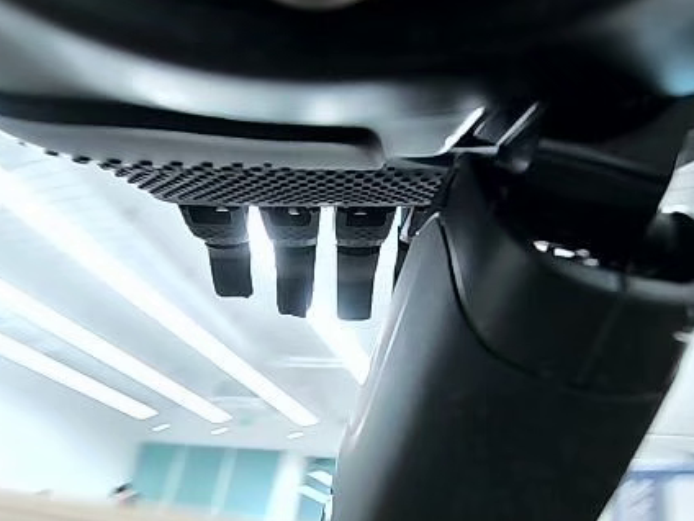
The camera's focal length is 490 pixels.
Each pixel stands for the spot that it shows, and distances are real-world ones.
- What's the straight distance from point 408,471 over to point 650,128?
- 4.7 cm
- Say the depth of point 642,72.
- 5.1 cm
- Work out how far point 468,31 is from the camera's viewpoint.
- 4.8 cm
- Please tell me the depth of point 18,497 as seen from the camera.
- 17.4 cm
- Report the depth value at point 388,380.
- 6.5 cm
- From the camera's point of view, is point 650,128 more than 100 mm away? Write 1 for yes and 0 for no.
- 0
